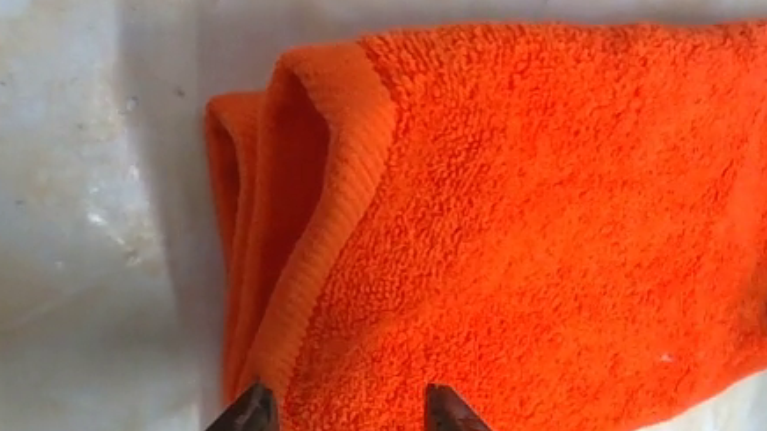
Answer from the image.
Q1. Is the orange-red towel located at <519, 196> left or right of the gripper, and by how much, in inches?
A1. Something like 1.5 inches to the right.

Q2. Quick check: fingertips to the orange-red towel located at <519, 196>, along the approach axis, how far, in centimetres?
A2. 4.6 centimetres ahead.

